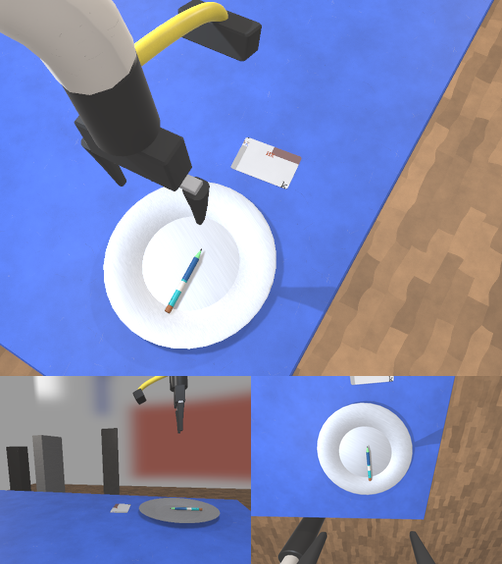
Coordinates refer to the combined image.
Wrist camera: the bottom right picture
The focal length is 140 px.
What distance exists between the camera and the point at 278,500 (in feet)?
1.293

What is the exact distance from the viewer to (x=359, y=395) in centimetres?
28.8

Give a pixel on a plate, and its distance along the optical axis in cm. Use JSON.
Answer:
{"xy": [352, 443], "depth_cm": 32.6}

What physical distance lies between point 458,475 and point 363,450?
1266 millimetres

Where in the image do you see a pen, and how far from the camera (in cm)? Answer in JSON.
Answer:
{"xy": [368, 464], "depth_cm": 33.6}

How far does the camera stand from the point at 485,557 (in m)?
1.795

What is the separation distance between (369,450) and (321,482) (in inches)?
6.11

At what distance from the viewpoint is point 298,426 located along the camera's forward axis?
1.029 feet

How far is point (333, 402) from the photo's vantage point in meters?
0.294

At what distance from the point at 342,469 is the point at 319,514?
0.170m

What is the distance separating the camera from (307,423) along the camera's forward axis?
1.017 ft

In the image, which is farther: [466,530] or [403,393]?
[466,530]

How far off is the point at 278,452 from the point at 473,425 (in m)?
1.332

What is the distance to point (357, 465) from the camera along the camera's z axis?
348 mm

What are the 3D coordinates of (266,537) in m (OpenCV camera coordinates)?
(-1.276, 0.788, 1.626)

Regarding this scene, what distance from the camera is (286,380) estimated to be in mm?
277

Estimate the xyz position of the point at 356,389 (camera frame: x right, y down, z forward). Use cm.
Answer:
(-4.1, -16.4, 28.4)

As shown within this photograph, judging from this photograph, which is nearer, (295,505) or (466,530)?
(295,505)

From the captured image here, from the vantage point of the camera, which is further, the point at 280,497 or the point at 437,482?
the point at 437,482
